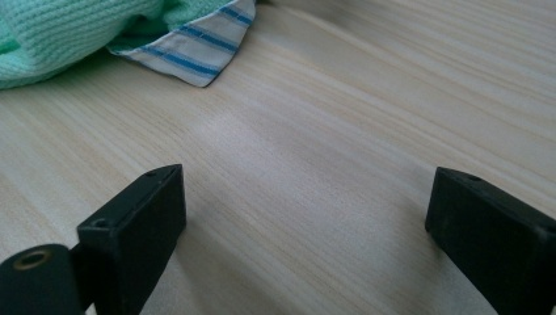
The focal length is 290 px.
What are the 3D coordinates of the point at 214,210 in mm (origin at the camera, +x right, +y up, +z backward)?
(-23, -20, -105)

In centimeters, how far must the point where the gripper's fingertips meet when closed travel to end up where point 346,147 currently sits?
2.3

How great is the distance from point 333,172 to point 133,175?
7.9cm

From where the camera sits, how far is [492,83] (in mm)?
133

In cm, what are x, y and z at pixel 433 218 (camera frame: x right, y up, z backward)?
(5.0, -2.0, -9.1)

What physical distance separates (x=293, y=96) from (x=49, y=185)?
0.345 feet

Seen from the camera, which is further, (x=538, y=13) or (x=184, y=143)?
(x=538, y=13)

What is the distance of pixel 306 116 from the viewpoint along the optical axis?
0.125 metres

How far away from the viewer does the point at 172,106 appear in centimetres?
12.7

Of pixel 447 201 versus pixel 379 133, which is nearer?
pixel 447 201

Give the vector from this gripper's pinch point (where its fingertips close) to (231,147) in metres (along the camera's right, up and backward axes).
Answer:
(-0.028, 0.010, -0.005)

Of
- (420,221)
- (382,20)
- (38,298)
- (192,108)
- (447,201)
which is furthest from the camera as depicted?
(382,20)

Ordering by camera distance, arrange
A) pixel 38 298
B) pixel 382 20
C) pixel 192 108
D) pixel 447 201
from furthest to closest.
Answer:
pixel 382 20 > pixel 192 108 > pixel 447 201 > pixel 38 298

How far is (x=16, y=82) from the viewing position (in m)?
0.129

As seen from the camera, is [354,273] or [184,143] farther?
[184,143]

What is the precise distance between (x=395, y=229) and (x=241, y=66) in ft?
0.324

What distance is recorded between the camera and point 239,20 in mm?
135

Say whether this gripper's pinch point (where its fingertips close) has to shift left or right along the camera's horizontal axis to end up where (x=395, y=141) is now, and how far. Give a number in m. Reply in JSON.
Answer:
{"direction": "right", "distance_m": 0.040}

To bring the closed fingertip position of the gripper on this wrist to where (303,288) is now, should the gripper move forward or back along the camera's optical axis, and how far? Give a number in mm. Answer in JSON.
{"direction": "back", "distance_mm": 19}

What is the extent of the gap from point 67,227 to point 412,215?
12.5 centimetres

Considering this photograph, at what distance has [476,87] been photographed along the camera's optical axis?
132 millimetres

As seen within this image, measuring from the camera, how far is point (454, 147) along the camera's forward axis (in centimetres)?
11.7

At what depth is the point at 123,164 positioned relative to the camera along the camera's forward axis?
4.48 inches

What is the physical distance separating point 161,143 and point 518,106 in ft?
0.515

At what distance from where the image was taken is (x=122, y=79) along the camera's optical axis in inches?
5.33

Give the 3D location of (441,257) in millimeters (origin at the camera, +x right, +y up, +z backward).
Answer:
(56, -35, -97)
